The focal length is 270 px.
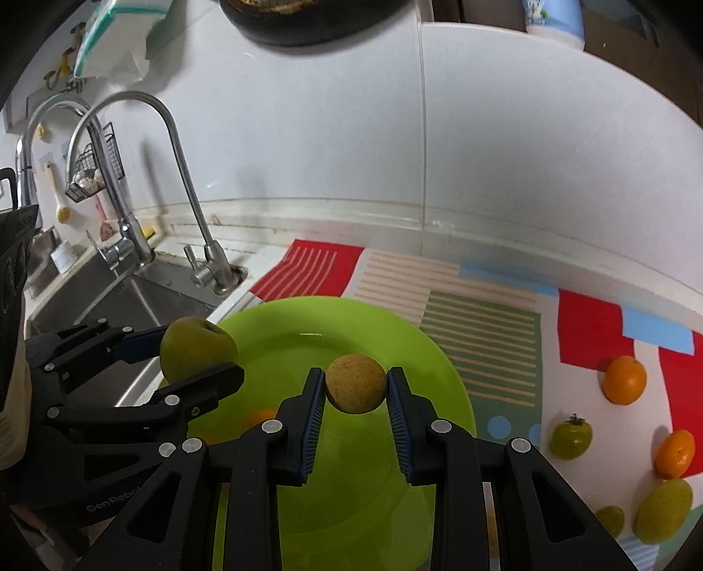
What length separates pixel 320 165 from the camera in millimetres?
264

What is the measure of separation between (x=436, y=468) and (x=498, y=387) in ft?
0.423

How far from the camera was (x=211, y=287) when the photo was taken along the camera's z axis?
31.4 cm

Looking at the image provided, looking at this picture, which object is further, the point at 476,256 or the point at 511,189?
the point at 476,256

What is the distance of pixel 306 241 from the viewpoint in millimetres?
307

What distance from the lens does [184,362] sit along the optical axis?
0.124 metres

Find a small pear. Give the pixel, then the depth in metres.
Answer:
[356,383], 0.105 metres

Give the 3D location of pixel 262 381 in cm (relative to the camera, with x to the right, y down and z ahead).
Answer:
(-6.8, 5.8, 18.4)

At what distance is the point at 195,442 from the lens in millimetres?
65

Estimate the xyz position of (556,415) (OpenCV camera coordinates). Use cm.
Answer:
(14.2, 8.0, 14.0)

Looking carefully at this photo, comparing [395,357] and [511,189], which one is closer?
[395,357]

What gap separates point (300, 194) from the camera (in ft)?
0.984

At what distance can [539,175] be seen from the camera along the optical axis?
0.586 feet

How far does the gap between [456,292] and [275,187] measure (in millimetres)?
244

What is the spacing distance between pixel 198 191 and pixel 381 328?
0.378 m

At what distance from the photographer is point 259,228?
340 mm

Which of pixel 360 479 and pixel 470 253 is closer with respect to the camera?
pixel 360 479

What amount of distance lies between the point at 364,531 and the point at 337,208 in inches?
11.52
